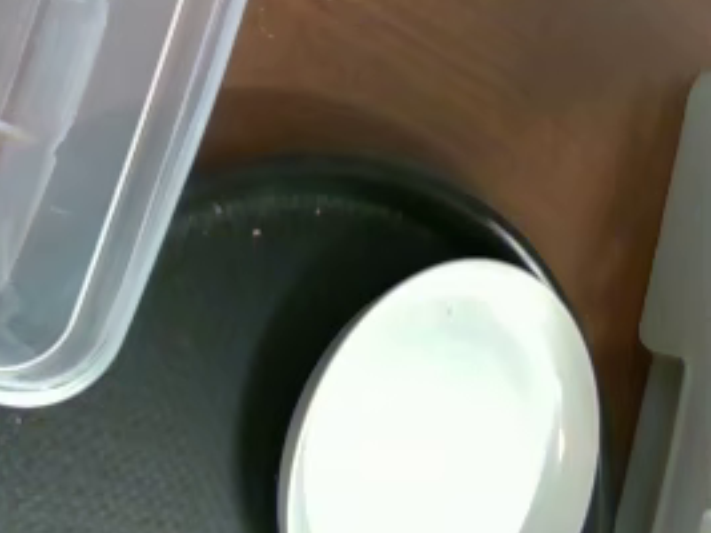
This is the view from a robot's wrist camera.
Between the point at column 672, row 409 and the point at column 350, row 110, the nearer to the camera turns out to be the point at column 350, row 110.
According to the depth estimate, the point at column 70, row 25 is 27.3 centimetres from the camera.
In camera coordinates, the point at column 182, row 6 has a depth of 20.3 centimetres.
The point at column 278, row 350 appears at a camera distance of 33.1 centimetres.
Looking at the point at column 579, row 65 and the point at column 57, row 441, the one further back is the point at column 579, row 65.
